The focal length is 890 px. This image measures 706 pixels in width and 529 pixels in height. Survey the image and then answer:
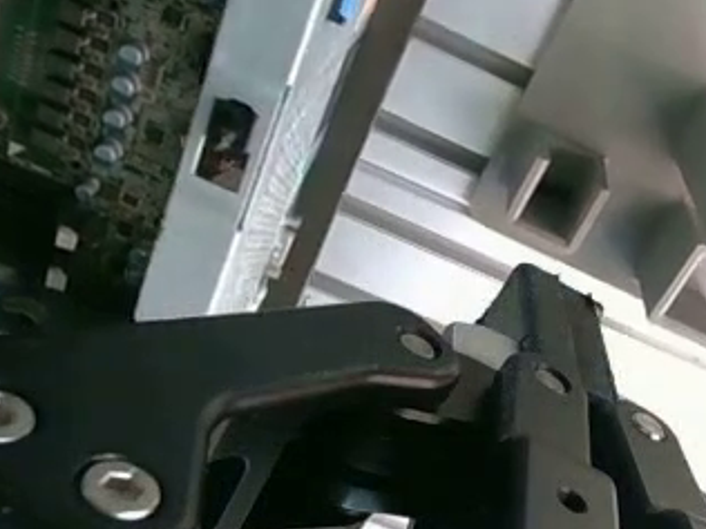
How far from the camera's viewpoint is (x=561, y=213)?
0.336 meters

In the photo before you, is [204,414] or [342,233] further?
[342,233]

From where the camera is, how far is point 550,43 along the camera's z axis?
33.6 cm

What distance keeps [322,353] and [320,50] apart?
121 mm

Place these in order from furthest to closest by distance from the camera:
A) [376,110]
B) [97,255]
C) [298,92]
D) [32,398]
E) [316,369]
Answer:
[97,255], [376,110], [298,92], [316,369], [32,398]

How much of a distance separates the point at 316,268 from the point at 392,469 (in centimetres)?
28.8

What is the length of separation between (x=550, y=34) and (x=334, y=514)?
267mm

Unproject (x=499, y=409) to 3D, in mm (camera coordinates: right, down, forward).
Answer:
(19, 19, 114)

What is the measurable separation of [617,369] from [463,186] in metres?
0.113

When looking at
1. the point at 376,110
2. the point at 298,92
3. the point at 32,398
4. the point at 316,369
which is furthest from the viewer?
the point at 376,110

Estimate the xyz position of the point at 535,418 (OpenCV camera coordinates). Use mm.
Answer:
(23, 20, 110)

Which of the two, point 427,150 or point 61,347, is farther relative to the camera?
point 427,150

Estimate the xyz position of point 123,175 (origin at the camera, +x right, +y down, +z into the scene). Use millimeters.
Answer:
(-89, -34, 372)

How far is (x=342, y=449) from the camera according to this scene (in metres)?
0.110

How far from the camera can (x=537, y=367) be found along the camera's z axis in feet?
0.412

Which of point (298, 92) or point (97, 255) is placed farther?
point (97, 255)

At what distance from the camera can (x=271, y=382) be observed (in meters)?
0.098

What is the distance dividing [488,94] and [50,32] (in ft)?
0.536

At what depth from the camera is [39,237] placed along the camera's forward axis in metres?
0.391

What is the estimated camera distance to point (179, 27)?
343 mm

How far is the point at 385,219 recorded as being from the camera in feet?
1.255

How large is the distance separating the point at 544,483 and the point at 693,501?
29 mm

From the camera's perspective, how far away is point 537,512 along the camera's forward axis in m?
0.087
